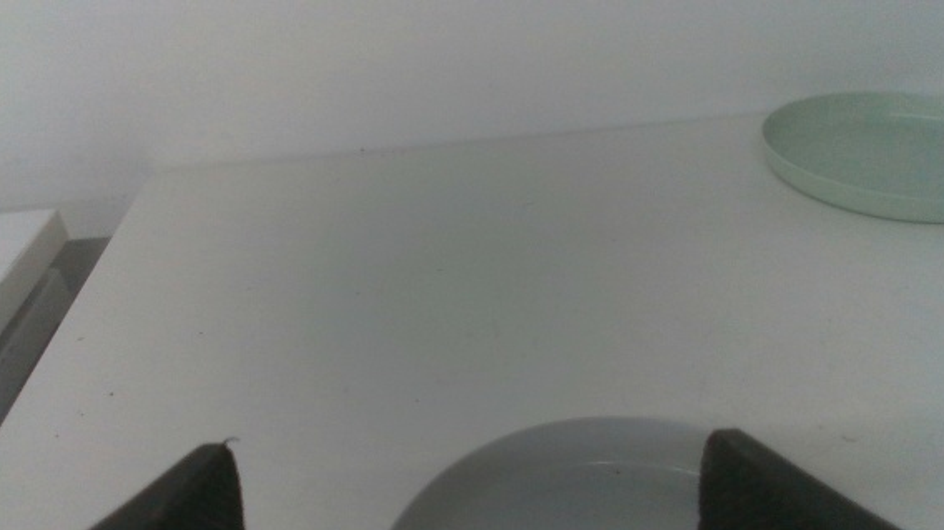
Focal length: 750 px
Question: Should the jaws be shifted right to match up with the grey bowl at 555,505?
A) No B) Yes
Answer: B) Yes

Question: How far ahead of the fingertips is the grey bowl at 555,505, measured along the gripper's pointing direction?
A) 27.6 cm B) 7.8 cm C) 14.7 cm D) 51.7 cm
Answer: C) 14.7 cm

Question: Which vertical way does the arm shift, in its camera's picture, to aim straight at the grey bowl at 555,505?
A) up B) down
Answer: B) down

